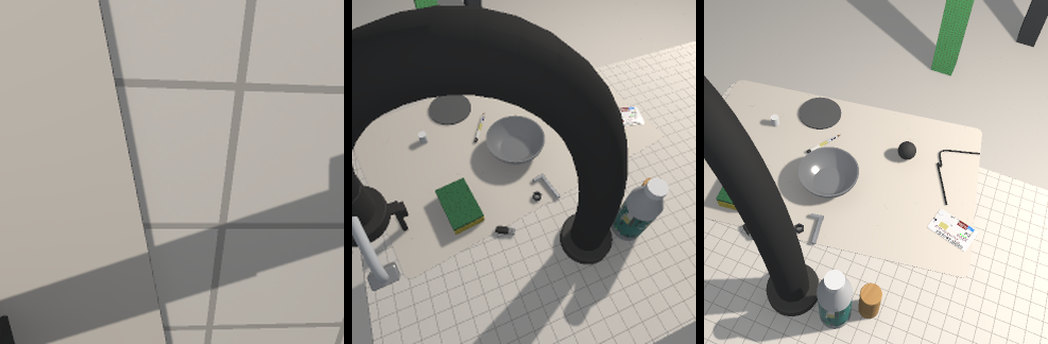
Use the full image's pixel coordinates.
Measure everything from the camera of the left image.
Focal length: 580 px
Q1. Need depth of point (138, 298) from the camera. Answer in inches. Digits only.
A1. 4.2

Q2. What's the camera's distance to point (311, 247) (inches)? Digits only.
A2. 4.0

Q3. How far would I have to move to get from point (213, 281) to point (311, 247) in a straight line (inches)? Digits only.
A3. 0.7

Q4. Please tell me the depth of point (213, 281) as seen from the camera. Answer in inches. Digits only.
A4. 4.2

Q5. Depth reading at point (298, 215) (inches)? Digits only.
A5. 3.8

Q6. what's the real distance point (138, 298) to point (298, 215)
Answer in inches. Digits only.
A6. 1.3

